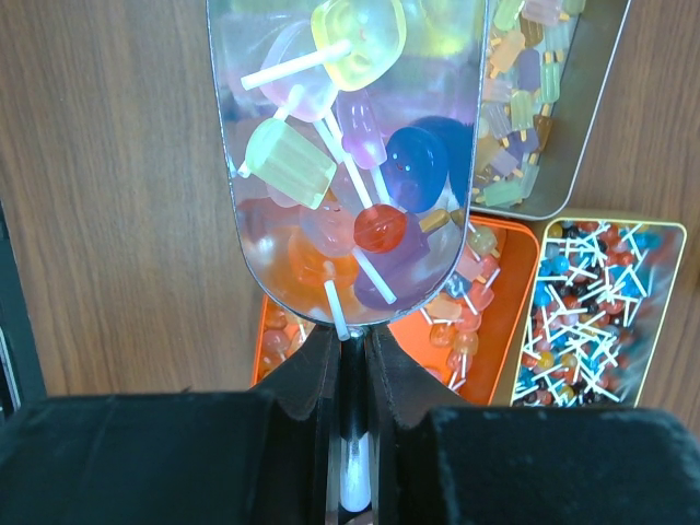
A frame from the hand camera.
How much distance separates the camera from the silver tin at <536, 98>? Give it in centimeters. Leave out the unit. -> 31.6
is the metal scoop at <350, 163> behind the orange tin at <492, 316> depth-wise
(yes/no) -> No.
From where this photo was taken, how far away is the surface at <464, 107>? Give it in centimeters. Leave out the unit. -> 9.9
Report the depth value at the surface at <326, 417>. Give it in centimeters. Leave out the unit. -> 6.4
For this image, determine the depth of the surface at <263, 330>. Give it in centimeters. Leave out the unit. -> 34.4
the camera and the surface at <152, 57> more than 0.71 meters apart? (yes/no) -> No.
